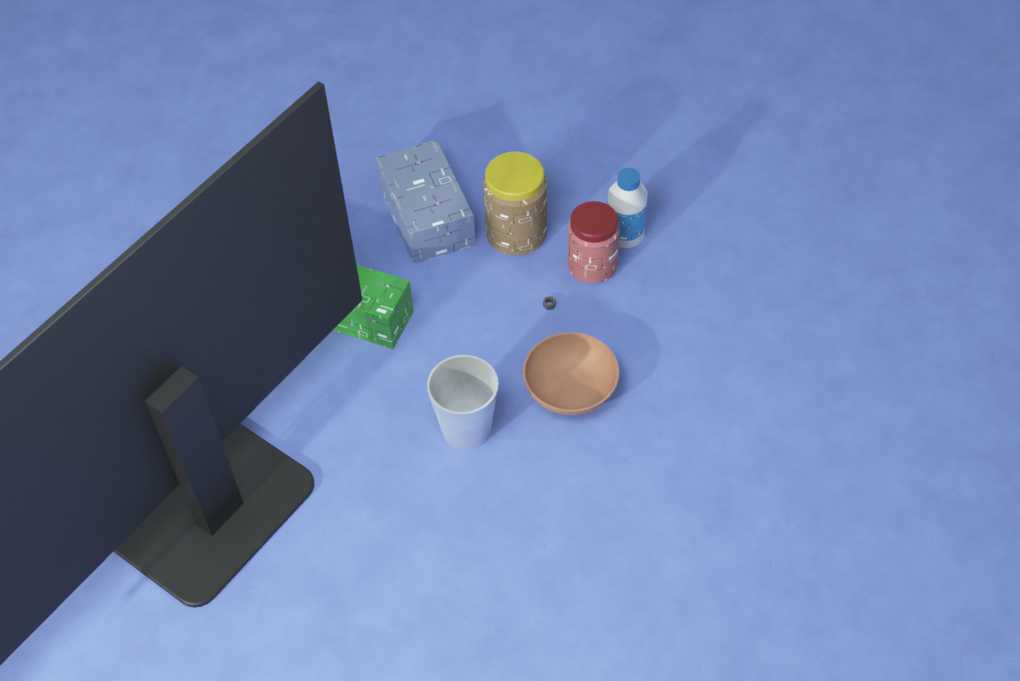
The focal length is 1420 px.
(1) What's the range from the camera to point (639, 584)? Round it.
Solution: 166 cm
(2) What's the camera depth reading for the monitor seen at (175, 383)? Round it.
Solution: 150 cm
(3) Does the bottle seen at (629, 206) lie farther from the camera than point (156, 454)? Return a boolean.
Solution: true
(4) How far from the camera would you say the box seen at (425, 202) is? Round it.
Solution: 192 cm
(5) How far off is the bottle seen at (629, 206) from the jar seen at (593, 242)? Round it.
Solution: 8 cm
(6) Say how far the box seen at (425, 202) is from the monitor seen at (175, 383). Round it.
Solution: 54 cm
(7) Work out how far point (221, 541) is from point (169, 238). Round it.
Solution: 46 cm
